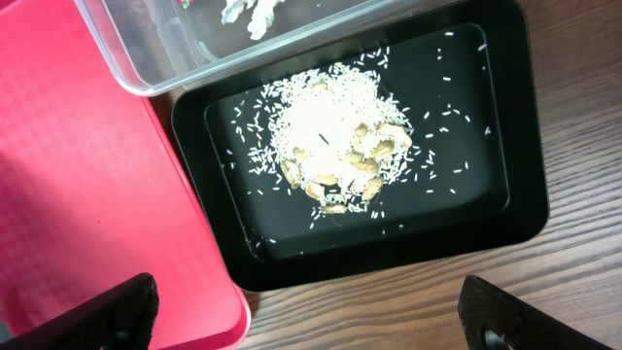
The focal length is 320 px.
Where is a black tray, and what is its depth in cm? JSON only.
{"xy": [441, 224], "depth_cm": 28.6}
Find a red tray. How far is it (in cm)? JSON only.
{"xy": [102, 222], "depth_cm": 33.3}
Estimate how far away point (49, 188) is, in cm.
33.1
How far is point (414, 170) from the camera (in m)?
0.277
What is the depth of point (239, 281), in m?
0.289
